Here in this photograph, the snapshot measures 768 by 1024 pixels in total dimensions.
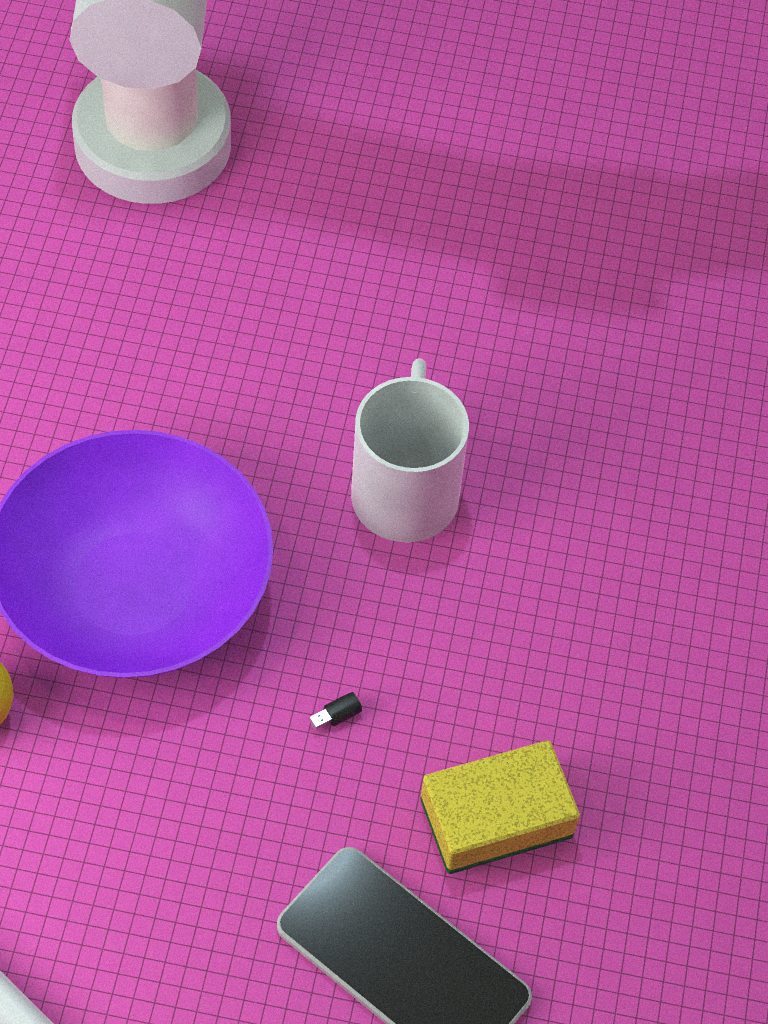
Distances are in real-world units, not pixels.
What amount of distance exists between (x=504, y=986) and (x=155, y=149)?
0.680 m

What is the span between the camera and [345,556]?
1.525m

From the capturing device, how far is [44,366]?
1.596 meters

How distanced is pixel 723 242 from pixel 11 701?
0.647 meters

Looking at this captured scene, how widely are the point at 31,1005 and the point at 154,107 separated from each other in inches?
25.91

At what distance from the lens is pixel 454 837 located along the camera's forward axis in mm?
1382

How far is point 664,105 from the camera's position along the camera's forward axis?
68.94 inches

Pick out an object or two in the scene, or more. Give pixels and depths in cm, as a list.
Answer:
- sponge [499, 806]: 139.4 cm
- mug [408, 439]: 155.4 cm

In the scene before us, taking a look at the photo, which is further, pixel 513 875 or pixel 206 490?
pixel 206 490

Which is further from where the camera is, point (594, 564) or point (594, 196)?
point (594, 196)

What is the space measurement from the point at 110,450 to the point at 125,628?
0.125 metres

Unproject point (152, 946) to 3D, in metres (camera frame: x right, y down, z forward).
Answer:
(-0.143, 0.269, 1.373)

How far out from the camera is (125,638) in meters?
1.479

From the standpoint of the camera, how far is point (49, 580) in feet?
4.905

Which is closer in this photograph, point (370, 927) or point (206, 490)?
point (370, 927)

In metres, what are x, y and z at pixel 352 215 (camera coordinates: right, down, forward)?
(-0.024, -0.224, 1.680)

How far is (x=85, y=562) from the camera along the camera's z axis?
1508 millimetres

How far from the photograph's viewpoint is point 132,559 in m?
1.511
